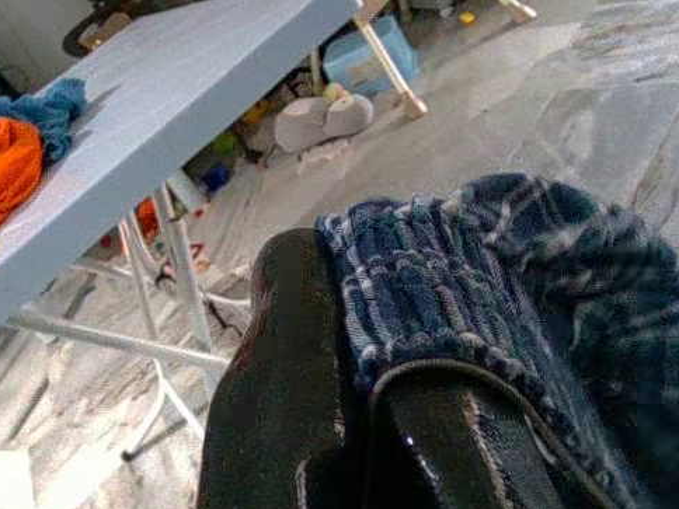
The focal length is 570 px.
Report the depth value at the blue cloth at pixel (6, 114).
24.7in from the camera.
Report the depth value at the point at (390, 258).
3.1in from the camera.
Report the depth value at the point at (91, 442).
56.1in from the camera.
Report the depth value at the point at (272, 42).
21.8in from the camera.
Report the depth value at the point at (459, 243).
3.6in from the camera.
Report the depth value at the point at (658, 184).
45.3in from the camera.
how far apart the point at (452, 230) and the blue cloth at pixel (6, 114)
I'd say 27.1in.
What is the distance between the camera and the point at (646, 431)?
Somewhere near 4.3in.
